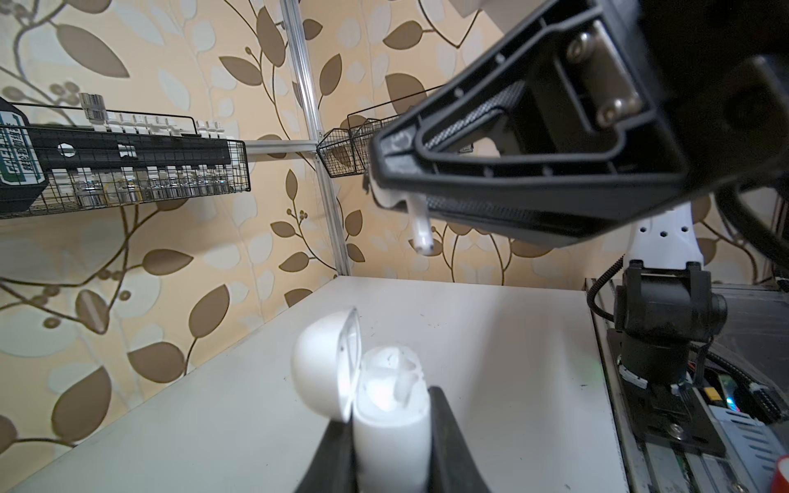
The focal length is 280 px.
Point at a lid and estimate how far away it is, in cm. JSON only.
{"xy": [327, 350], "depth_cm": 7.6}
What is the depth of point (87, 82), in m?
0.456
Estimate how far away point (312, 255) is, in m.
0.873
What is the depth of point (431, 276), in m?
0.834
